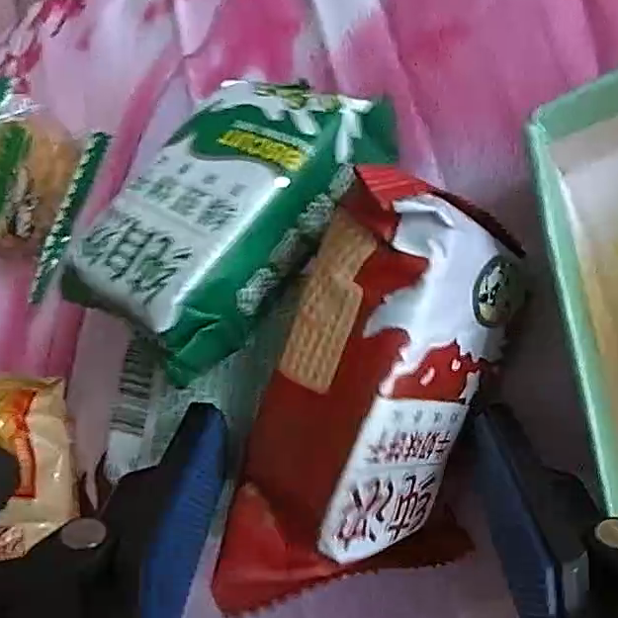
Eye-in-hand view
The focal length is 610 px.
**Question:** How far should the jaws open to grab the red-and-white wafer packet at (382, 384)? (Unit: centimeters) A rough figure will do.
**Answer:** 4

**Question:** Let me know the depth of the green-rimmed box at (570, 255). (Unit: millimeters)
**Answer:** 102

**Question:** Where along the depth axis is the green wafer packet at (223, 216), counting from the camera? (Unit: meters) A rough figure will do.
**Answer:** 0.12

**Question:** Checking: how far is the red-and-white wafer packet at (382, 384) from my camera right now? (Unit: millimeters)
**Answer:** 97

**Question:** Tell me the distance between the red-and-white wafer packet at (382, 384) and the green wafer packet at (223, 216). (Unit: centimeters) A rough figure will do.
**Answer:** 4

